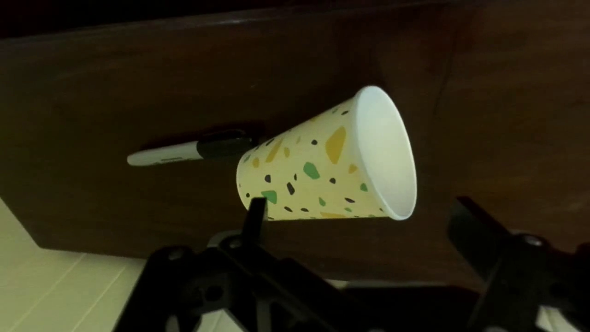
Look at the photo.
(1) Compute the depth of the spot at pixel <82, 102> in camera coordinates. No need to be exact.
Solution: 12 inches.
(2) I want to know how far the spot at pixel <257, 183> is from the camera. No need to be exact.
Solution: 9 inches.
(3) How much more distant than the unmoved coffee cup at <308, 166> is the spot at pixel <104, 37>? No need to be exact.
Solution: 3 inches.
(4) Give the 3D distance separating the spot at pixel <82, 102> and the unmoved coffee cup at <308, 166>. No need to be exact.
Solution: 10 inches.
(5) Which is further into the scene, the spot at pixel <445, 89> or the spot at pixel <140, 52>?
Solution: The spot at pixel <140, 52>.
(6) Quick one: depth of the spot at pixel <73, 264>? No need to be exact.
Solution: 19 inches.
(7) Estimate depth: the spot at pixel <419, 176>. No need to be exact.
Solution: 11 inches.
